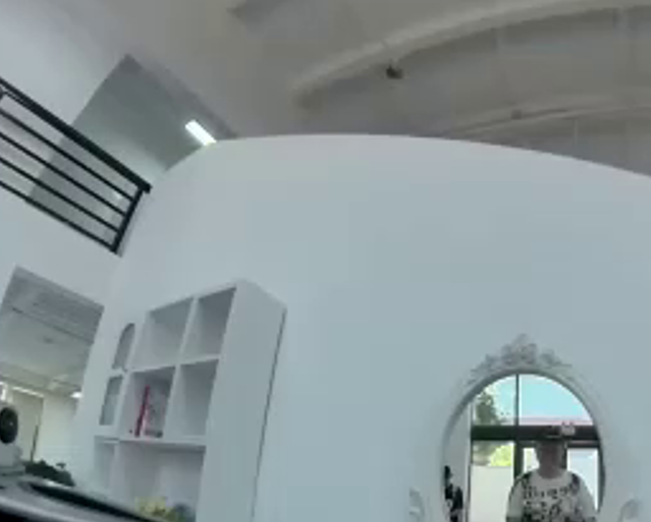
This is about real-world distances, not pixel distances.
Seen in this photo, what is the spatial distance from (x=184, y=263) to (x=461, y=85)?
3.383 meters

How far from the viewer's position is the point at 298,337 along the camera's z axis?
1.575 metres

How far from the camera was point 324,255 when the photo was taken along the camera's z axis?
5.737 feet

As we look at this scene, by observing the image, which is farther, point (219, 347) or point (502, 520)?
point (219, 347)

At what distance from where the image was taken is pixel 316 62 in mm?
4713

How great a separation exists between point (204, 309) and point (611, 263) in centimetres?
156.8

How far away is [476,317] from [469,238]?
324 mm

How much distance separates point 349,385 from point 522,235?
788mm

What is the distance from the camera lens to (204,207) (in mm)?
2764

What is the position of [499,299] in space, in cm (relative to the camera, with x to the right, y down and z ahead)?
(53.7, 9.6, 113.3)

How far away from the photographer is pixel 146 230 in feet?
10.700

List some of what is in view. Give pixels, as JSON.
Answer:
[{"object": "mirror", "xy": [525, 472]}]

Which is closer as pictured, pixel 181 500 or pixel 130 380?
pixel 181 500

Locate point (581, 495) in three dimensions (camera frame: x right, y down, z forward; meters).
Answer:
(0.630, 0.543, 0.685)

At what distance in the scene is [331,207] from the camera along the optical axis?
6.270 feet

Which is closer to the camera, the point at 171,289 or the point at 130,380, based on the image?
the point at 130,380

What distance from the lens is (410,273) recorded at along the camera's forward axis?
55.32 inches

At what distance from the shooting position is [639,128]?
338.3 cm
